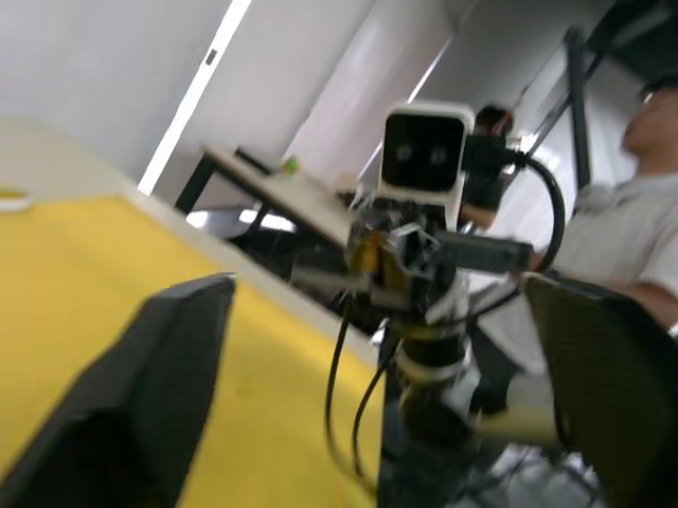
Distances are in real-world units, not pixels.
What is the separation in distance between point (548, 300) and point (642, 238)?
993mm

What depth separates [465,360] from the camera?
13.25 inches

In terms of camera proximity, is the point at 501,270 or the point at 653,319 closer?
the point at 653,319

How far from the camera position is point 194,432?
0.249ft

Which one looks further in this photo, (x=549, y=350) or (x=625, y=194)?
(x=625, y=194)

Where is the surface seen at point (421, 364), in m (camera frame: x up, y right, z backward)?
(-0.089, 0.063, -0.325)

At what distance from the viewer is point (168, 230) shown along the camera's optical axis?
2.113 ft

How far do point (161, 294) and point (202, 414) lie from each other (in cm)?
2.5

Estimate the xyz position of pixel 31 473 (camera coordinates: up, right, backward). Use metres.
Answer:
(-0.026, -0.036, -0.047)

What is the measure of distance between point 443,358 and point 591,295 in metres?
0.257

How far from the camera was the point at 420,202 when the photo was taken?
21.7 centimetres

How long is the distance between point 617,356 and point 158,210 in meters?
0.718

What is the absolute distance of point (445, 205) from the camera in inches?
8.48

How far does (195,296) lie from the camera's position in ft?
0.258

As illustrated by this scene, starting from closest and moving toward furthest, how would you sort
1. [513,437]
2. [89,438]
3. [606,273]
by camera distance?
[89,438]
[513,437]
[606,273]

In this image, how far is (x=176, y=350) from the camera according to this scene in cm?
6.9

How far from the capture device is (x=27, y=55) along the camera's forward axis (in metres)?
0.877

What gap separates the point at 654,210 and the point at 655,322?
1.042 metres

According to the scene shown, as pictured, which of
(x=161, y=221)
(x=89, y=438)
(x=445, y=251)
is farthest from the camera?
(x=161, y=221)

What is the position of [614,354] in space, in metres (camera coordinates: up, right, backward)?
(-0.017, 0.045, -0.068)

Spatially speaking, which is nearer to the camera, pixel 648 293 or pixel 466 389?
pixel 466 389

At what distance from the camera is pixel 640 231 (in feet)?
2.918

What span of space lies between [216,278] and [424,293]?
0.375 ft
